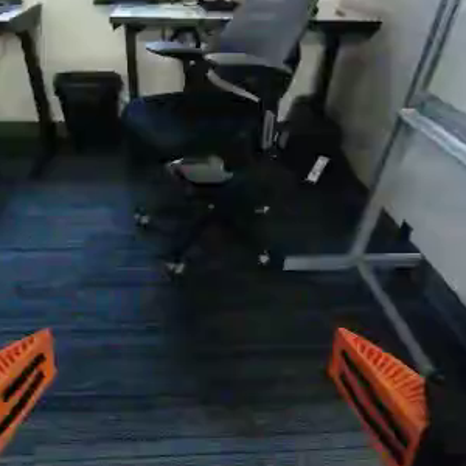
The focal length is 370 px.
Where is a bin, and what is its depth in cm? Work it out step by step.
Location: (87, 106)
Endpoints: (87, 72), (87, 148)
Size in the image = 148 − 72 = 76 px
True size ≈ 43.9 cm
Depth = focal length × true size / size in the image = 370 × 43.9 / 76 = 213.7 cm
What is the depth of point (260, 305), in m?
1.38
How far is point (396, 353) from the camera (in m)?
1.22
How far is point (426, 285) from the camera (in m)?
1.43
